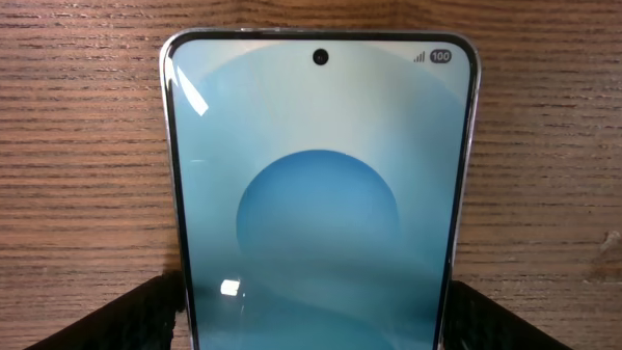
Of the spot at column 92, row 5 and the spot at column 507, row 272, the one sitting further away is the spot at column 507, row 272.
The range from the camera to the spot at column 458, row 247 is 9.6 centimetres.
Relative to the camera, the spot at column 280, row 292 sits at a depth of 8.9 centimetres.
